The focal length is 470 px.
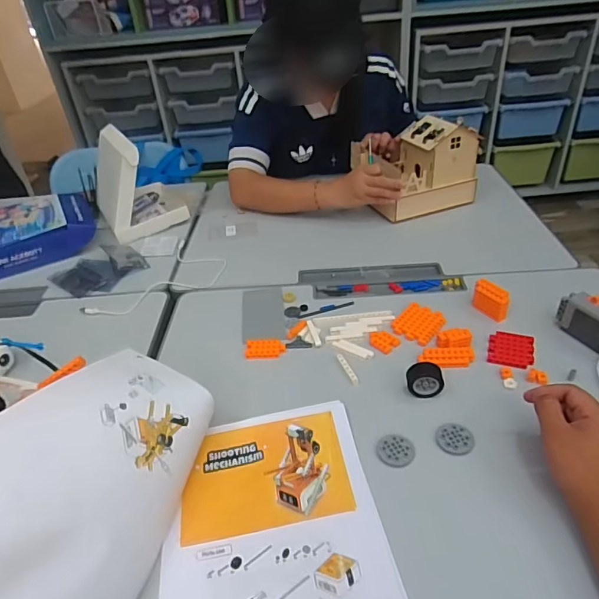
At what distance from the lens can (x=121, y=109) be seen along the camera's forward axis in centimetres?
198.4

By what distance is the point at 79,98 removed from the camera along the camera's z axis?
193.8cm

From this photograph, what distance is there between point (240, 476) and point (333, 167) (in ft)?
2.70

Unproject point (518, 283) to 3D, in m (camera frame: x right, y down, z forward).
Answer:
(0.326, -0.024, 0.699)

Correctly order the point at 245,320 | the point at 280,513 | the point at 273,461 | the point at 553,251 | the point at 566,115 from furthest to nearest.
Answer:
the point at 566,115
the point at 553,251
the point at 245,320
the point at 273,461
the point at 280,513

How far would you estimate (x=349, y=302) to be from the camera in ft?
2.44

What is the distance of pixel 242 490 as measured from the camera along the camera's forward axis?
0.50 m

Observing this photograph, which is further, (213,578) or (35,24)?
(35,24)

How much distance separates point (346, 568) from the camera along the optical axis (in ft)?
1.41

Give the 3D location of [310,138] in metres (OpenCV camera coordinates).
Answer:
(0.027, -0.374, 1.088)

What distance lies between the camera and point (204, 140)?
6.891 feet

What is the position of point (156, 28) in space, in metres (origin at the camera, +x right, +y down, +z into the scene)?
(-0.566, -1.072, 1.857)

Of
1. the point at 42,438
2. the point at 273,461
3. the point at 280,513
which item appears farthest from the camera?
the point at 273,461

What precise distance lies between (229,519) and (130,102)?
6.355ft

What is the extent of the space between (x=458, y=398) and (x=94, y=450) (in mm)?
410

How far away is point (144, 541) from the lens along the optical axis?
0.43 m

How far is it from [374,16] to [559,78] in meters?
0.81

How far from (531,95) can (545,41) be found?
201 millimetres

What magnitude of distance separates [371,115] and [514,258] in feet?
1.69

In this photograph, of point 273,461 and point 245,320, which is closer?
point 273,461

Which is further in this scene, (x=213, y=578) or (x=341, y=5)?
(x=341, y=5)

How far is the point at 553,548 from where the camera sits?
0.44m

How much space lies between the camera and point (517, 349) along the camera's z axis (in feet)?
2.04
